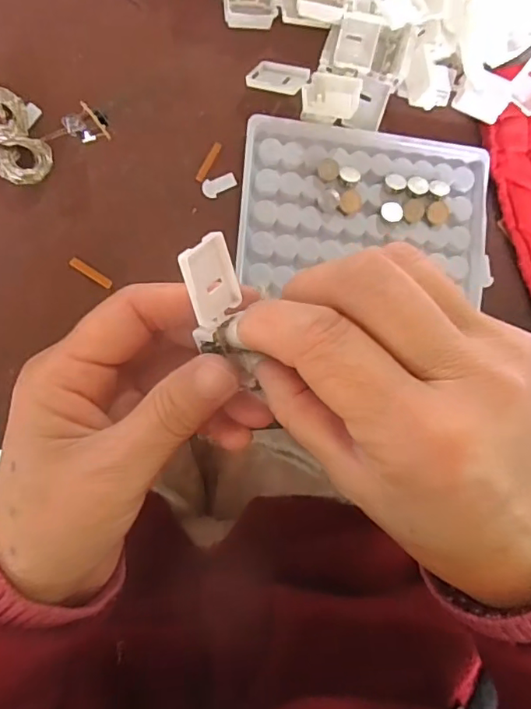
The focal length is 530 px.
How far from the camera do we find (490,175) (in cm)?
28.4

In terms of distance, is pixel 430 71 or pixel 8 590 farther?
pixel 430 71

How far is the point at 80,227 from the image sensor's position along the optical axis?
258mm

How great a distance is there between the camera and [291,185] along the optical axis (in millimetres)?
270

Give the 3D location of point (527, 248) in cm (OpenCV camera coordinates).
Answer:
(14.1, -5.7, 28.5)

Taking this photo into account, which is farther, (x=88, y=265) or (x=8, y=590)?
(x=88, y=265)

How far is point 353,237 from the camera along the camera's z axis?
0.902 feet

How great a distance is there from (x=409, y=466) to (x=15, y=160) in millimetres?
223

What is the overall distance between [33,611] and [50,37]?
0.255m

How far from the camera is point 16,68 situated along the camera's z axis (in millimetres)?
253

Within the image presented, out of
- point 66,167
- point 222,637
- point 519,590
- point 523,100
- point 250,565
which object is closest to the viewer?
point 519,590

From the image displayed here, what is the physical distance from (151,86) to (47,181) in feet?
0.230

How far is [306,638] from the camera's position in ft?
1.023

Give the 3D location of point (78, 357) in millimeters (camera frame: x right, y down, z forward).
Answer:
(-64, 1, 182)

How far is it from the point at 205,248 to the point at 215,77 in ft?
0.459

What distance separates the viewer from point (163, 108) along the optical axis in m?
0.263

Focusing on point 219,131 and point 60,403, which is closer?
point 60,403

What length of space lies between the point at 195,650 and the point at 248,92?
312 mm

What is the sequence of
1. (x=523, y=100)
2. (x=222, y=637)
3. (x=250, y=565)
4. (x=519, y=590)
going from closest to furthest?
(x=519, y=590), (x=523, y=100), (x=222, y=637), (x=250, y=565)

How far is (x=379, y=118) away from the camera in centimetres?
27.6

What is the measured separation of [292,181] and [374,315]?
0.150 m

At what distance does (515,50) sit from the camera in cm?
27.6

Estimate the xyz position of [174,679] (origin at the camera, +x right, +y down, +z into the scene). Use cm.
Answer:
(-5.1, 18.1, 29.6)
